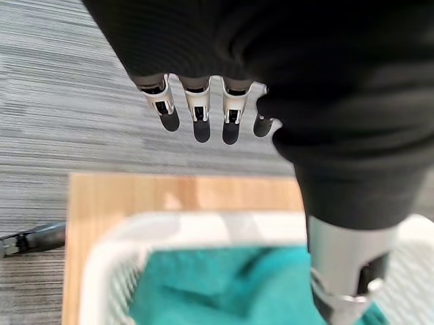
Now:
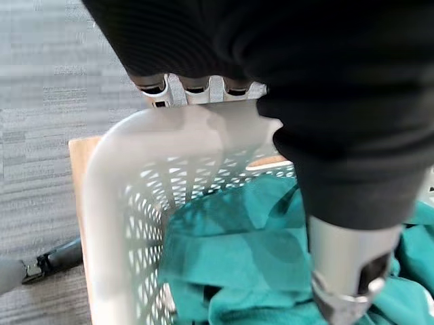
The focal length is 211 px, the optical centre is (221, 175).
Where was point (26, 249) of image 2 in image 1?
[5, 223]
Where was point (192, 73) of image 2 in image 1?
on the gripper
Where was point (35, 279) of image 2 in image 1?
[10, 254]
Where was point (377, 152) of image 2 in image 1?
on the gripper
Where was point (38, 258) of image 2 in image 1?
[16, 235]
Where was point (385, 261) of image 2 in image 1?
on the gripper
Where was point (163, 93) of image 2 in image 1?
on the gripper
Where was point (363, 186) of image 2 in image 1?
on the gripper
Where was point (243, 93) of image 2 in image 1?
on the gripper
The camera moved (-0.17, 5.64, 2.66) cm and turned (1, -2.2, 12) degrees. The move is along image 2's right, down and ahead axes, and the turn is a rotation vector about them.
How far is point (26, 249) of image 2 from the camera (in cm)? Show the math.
Same point in image 1: (5, 223)
Lens distortion: small
With the camera's turn undone = (5, 223) rotated by (-1, 2.2, -12) degrees = (34, 267)
Parallax in y = 267 - 249 = 18 px
Pixels from centre = 267 - 175 = 92 px
Depth = (focal length · move down - pixels from centre · move ahead) / parallax = (211 · 5.64 - 92 · 2.66) / 18 = (1190.04 - 244.72) / 18 = 945.32 / 18 = 52.5 cm
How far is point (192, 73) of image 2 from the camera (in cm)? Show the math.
Same point in image 1: it moves with the camera, so can't triangulate
Estimated depth ≈ 7.7 cm
